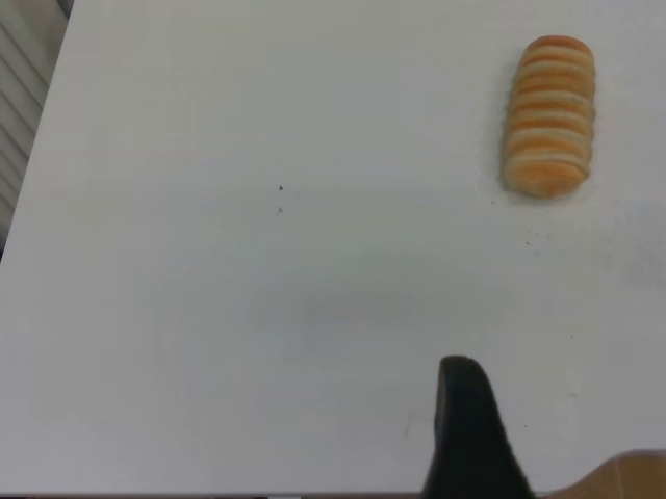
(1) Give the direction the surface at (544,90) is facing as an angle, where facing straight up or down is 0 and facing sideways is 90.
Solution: 17 deg.
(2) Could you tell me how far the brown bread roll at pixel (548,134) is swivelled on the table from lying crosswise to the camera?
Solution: 77 deg.
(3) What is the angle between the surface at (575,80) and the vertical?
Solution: 77 deg.
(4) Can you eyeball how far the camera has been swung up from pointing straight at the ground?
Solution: 27 deg.
